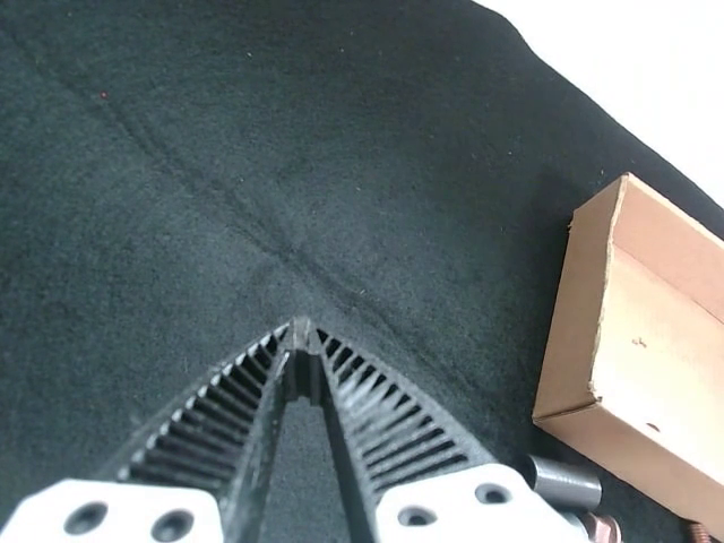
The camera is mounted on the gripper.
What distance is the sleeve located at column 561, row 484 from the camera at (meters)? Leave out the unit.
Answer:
0.227
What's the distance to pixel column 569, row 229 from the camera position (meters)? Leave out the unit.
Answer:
0.344
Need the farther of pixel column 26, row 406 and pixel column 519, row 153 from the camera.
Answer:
pixel column 519, row 153
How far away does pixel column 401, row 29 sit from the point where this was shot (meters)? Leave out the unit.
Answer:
0.370
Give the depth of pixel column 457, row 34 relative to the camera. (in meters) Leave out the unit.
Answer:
0.404
